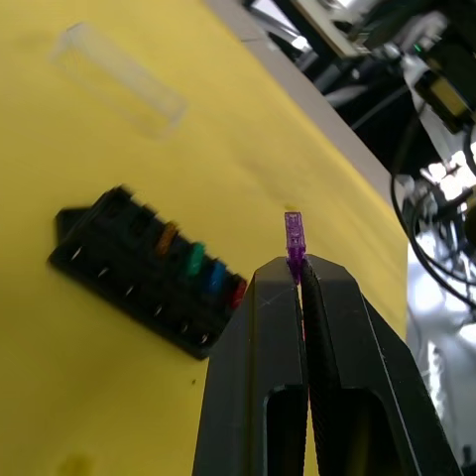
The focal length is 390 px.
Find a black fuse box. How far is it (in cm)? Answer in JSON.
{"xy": [108, 250], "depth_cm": 18.3}
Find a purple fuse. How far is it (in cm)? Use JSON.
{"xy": [295, 235], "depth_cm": 10.1}
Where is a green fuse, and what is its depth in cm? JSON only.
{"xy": [193, 267], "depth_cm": 20.5}
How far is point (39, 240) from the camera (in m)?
0.192
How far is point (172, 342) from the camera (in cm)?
20.8
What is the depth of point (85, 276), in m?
0.184
